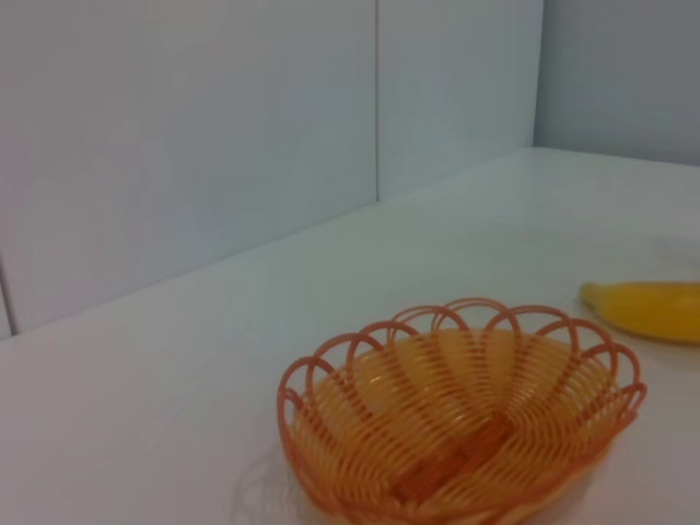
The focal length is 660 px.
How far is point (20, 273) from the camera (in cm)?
43.7
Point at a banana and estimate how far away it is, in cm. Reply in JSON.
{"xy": [651, 308], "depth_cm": 40.6}
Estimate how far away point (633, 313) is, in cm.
41.3
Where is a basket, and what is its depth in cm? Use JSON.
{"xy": [328, 366], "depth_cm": 30.6}
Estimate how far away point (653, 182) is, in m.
0.748
